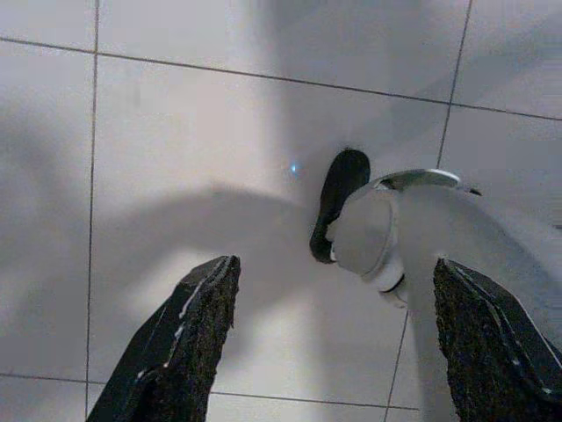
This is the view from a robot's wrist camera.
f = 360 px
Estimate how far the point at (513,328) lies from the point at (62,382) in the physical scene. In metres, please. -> About 0.794 metres apart.
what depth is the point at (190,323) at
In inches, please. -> Maybe 3.1 inches.
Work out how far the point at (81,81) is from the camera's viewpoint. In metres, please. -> 0.554 metres, roughly.
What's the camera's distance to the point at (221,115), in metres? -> Somewhere near 0.575 metres.
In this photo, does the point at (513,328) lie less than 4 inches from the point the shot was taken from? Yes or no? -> yes
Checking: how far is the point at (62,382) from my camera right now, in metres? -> It's 0.652 metres away.
